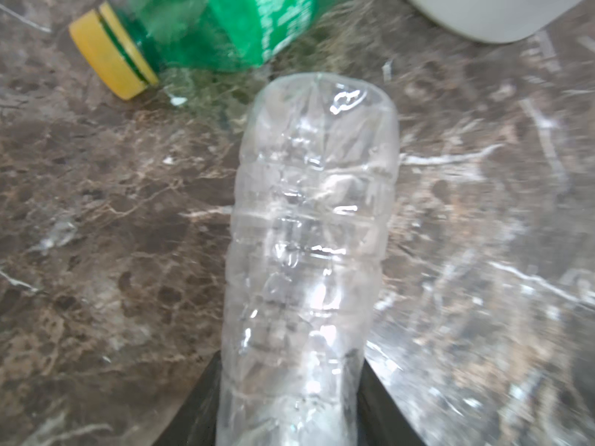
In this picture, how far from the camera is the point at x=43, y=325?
0.100 m.
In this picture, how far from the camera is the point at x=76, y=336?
0.103 m.
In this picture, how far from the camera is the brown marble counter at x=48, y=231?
0.105 m.
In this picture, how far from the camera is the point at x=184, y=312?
0.116 m.
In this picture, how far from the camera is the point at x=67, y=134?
0.112 m.
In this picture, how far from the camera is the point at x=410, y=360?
0.147 m.
